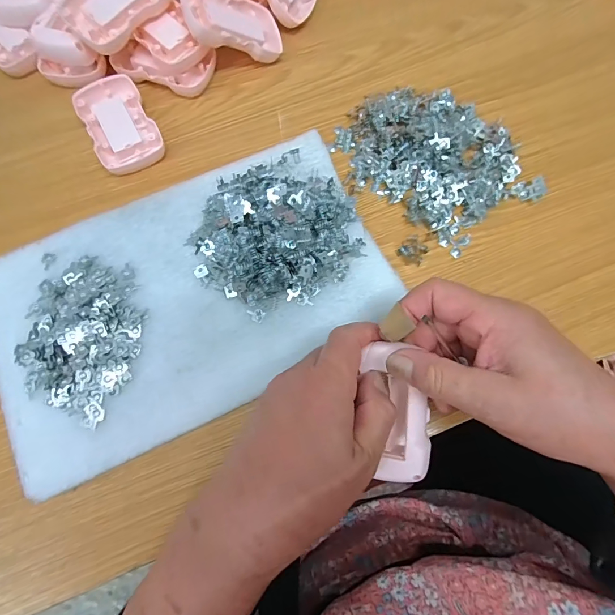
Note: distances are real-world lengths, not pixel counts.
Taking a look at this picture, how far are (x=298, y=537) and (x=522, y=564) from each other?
19.1 cm

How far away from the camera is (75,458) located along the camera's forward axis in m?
0.263

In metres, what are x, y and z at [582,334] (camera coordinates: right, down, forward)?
(0.223, 0.022, 0.304)

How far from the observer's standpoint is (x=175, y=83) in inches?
13.29

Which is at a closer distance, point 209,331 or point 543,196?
point 209,331

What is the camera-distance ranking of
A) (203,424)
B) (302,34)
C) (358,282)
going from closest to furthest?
(203,424)
(358,282)
(302,34)

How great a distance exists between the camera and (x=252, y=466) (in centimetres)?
19.3

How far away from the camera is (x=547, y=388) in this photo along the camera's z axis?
0.604 feet

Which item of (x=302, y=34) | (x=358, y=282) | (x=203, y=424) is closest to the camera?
(x=203, y=424)

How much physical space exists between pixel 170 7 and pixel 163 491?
40.0 centimetres

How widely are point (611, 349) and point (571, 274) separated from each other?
6.7 cm

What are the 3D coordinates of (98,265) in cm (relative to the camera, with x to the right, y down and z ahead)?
(-16.5, -3.3, 29.7)

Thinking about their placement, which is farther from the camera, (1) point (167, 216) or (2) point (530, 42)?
(2) point (530, 42)

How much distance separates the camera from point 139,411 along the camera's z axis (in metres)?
0.272

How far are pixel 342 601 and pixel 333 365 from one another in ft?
0.566

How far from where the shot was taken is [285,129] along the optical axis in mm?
341

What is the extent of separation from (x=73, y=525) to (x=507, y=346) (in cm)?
30.6

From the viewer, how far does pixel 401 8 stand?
1.239 ft

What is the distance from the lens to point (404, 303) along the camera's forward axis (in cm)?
23.1

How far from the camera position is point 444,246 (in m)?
0.318

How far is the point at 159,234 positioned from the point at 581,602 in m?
0.367

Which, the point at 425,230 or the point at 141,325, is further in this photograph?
the point at 425,230

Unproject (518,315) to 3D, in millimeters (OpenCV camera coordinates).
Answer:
(114, 4, 202)
